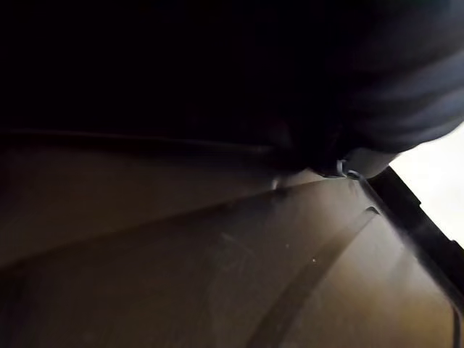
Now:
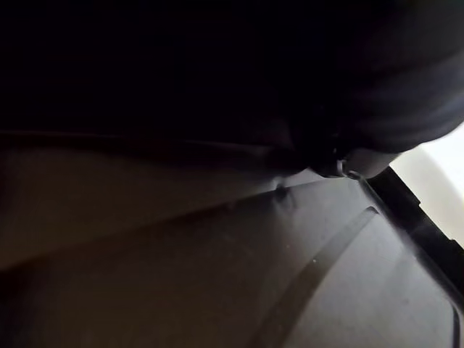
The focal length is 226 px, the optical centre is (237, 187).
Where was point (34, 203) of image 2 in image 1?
on the gripper
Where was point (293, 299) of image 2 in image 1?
on the gripper
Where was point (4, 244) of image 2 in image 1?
on the gripper
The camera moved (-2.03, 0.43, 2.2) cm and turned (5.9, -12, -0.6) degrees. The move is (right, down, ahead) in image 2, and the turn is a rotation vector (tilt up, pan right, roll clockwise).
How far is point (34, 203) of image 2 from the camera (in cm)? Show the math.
Same point in image 1: it moves with the camera, so can't triangulate
Depth by eye: about 6.6 cm
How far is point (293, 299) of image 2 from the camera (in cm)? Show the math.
Same point in image 1: it moves with the camera, so can't triangulate
Depth by eye: about 9.9 cm
